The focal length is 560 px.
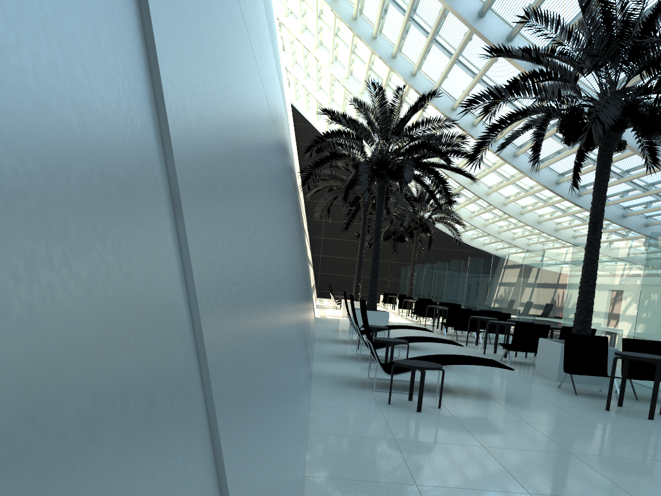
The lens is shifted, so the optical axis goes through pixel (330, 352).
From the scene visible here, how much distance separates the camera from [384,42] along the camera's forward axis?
20.4 metres

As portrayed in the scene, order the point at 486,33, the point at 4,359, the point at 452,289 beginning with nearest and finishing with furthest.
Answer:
the point at 4,359
the point at 486,33
the point at 452,289

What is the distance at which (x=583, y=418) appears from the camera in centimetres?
679

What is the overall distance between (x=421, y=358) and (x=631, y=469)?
3521 millimetres

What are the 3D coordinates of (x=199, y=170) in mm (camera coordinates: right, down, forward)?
(-362, -503, 1552)

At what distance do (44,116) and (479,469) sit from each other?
4.29 metres

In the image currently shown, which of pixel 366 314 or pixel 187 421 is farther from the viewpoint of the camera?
pixel 366 314

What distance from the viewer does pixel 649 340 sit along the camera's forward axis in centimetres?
899

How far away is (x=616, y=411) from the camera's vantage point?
7.42 metres

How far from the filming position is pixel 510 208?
89.2 ft

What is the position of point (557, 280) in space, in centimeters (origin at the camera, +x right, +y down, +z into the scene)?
(567, -180, 1407)

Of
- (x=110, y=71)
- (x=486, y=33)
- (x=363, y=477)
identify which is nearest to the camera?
(x=110, y=71)

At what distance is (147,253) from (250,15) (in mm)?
4799

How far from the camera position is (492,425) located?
6034 millimetres

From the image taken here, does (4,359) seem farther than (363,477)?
No

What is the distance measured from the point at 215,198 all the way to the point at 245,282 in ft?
1.65

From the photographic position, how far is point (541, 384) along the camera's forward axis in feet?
30.1

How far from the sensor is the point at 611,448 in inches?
217

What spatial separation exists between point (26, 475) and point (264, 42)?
7859 millimetres

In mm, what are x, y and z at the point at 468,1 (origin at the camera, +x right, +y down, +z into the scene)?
(3560, -9067, 14538)

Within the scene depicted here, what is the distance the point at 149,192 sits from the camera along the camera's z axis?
1105mm

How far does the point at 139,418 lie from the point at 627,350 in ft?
31.2

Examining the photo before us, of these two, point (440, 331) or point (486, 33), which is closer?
point (486, 33)
